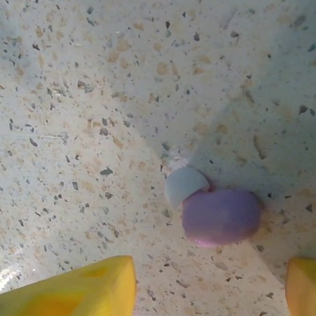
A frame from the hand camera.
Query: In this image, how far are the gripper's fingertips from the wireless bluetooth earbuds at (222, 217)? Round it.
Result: 1 inch
